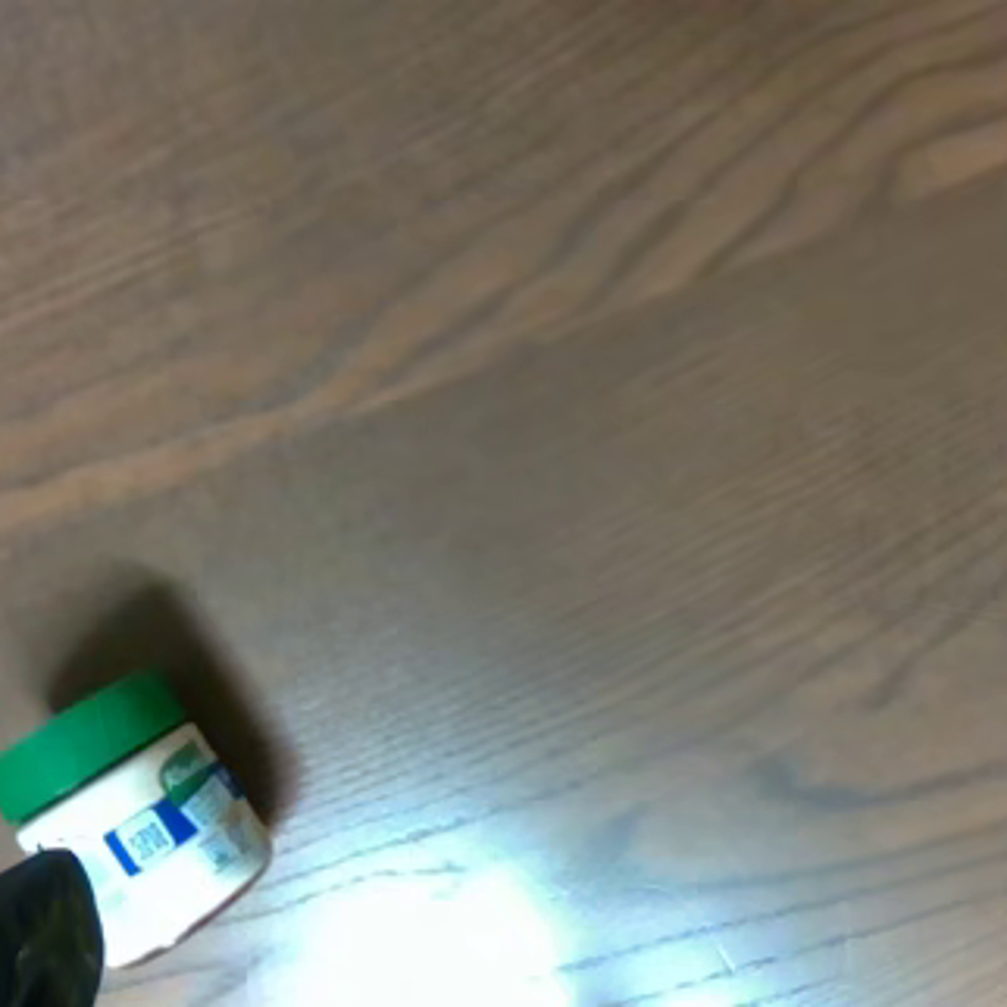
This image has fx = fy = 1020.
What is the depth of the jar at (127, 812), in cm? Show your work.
Actual size ≈ 8.2 cm
Edge pixels: (60, 718), (205, 921)
Size in pixels = √((205 - 60)² + (921 - 718)²) = 249 px
Depth = focal length × actual size / size in pixels = 1020 × 8.2 / 249 = 33.6 cm
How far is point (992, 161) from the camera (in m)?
0.39
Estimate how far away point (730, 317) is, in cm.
38.8
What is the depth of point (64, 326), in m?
0.38
